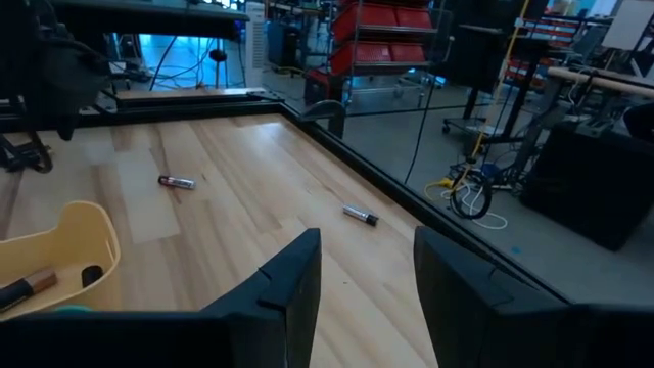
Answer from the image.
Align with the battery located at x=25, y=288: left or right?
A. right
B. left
B
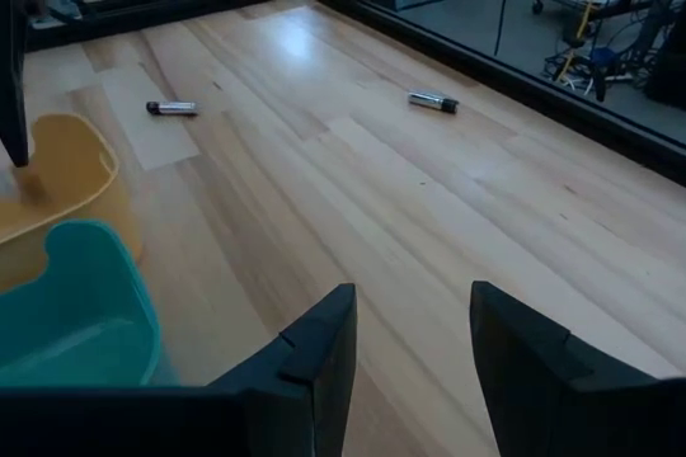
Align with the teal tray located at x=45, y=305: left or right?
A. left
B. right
A
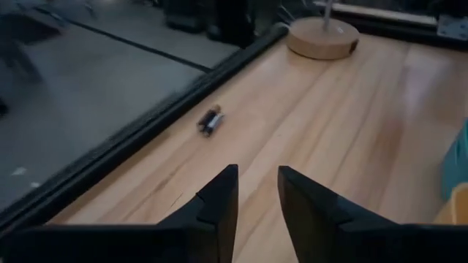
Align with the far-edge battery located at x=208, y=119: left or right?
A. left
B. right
A
